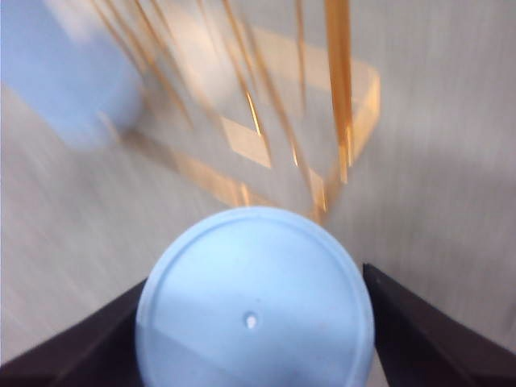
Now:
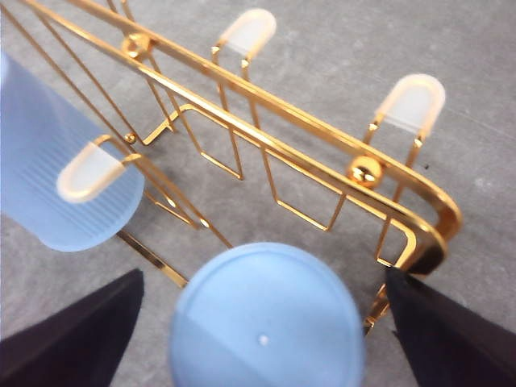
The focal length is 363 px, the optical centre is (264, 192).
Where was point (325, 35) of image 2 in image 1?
out of view
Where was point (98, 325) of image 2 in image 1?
on the gripper
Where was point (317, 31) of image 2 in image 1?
out of view
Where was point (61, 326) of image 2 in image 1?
on the gripper
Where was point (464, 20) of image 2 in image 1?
out of view
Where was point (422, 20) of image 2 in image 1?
out of view
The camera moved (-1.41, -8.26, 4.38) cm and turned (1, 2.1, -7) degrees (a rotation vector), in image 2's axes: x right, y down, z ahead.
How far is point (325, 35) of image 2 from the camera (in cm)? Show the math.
In image 1: out of view, so can't triangulate
Estimated depth: about 35.0 cm
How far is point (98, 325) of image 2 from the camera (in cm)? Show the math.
In image 1: it moves with the camera, so can't triangulate
Estimated depth: about 9.3 cm
